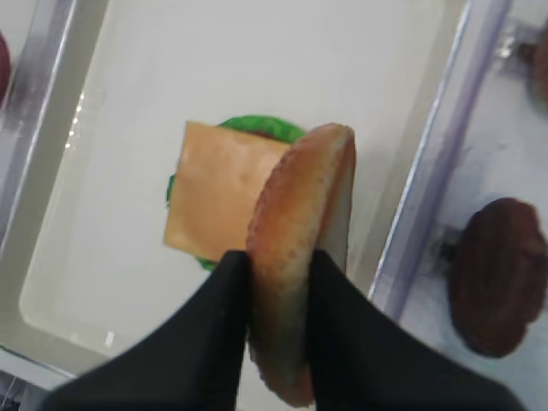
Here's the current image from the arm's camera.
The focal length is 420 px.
Tell me the distance from the camera to point (409, 244).
1. 105 millimeters 2. 293 millimeters 3. 148 millimeters 4. 209 millimeters
2. 293 millimeters

Tell me the distance from the camera to point (303, 22).
1. 296 millimeters 2. 143 millimeters
1. 296 millimeters

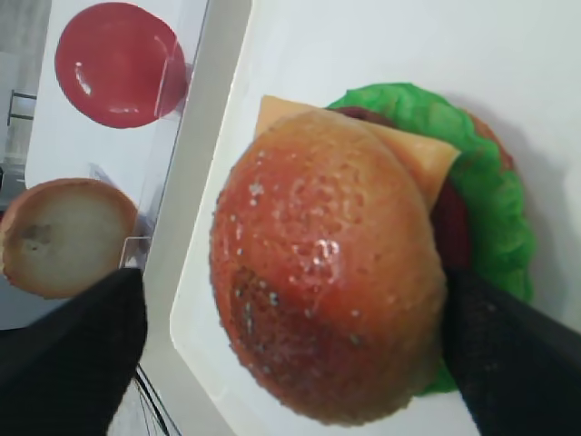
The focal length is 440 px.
Tell me the distance from the camera to point (191, 193).
1. 303 millimeters 2. 1984 millimeters 3. 567 millimeters 4. 1061 millimeters
1. 303 millimeters

Tell me the distance from the camera to point (265, 411).
1. 249 millimeters 2. 60 millimeters 3. 122 millimeters
1. 249 millimeters

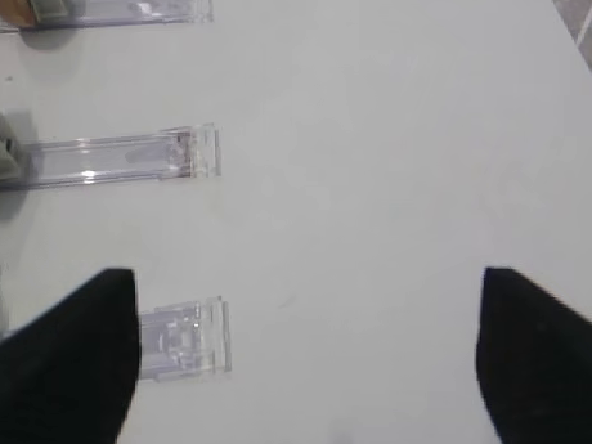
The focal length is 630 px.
Tell me the distance from the camera to point (563, 368).
1. 89 millimeters 2. 43 millimeters
1. 89 millimeters

Tell me the distance from the camera to point (447, 90).
1. 211 millimeters 2. 445 millimeters
2. 445 millimeters

